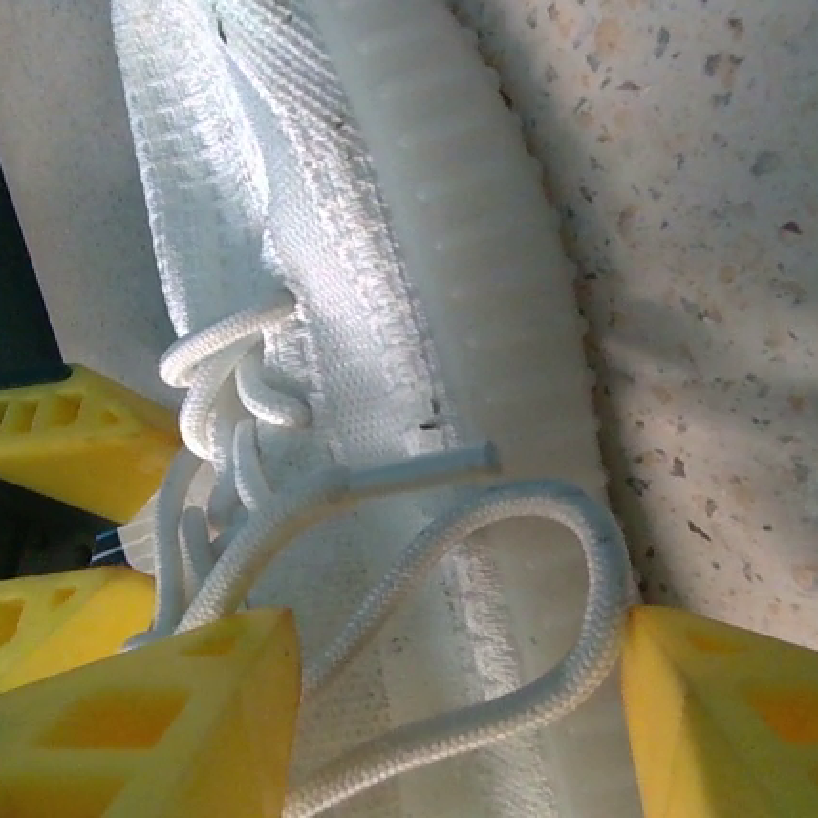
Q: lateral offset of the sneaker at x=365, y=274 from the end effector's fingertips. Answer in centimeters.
1.4 centimeters to the left
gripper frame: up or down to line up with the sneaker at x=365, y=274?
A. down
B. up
B
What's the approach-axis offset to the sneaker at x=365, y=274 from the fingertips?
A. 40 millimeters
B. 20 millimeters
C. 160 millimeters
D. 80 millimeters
A
